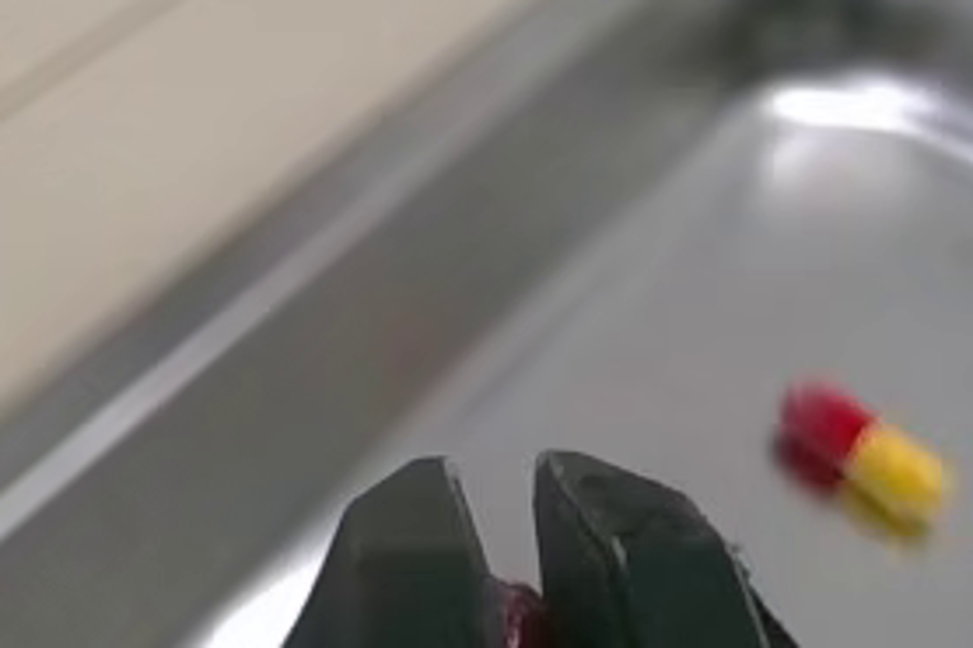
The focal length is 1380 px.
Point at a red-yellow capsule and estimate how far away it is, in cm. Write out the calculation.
Position in the image: (827, 429)
Edges: (780, 403), (940, 510)
Size in pixels = sqrt((940 - 780)**2 + (510 - 403)**2) = 192 px
Actual size ~ 2.1 cm
Depth = focal length * actual size / size in pixels = 1380 * 2.1 / 192 = 15.1 cm
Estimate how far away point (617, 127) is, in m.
0.186
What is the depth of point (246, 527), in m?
0.148
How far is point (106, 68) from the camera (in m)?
0.207
